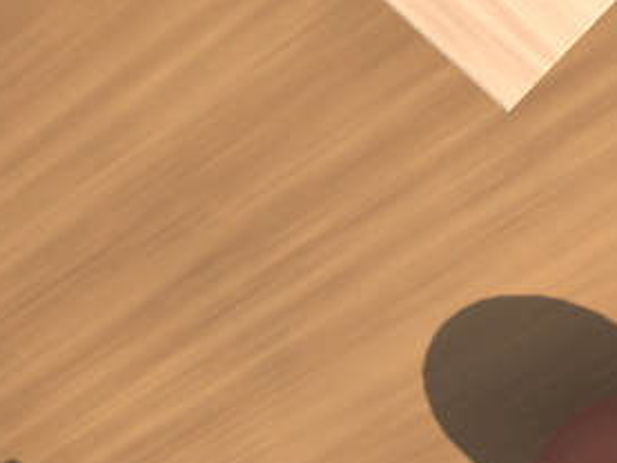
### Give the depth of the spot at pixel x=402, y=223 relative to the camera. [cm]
25.9 cm

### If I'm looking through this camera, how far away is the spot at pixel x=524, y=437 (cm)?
27.6 cm

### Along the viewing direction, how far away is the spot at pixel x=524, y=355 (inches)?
10.5 in

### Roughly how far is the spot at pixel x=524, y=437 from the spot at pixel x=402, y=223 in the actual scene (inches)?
2.8 in

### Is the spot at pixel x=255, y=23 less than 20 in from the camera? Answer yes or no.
Yes

